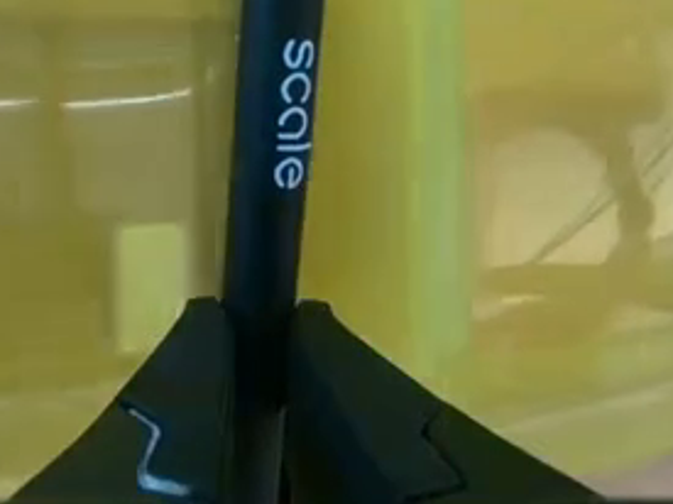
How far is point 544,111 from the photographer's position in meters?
0.207

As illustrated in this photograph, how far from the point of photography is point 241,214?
0.099 meters

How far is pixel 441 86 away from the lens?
191 millimetres

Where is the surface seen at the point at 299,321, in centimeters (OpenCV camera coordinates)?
(-0.5, 0.8, 9.8)

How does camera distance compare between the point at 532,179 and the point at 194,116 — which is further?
the point at 532,179

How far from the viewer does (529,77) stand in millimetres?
204

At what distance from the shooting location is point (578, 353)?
0.220 m

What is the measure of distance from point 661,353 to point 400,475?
188mm

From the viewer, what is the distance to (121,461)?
62 mm

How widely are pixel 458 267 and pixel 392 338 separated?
0.96 inches

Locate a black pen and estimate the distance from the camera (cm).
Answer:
[275,69], 9.3 cm

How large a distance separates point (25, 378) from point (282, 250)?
73 millimetres

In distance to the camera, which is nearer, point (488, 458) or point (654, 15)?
point (488, 458)

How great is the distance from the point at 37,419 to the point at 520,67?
13.9cm

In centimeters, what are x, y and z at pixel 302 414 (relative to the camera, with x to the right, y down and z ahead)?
(-0.4, 1.6, 8.2)

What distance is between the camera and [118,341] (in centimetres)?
15.4

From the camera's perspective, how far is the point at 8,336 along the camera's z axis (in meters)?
0.142
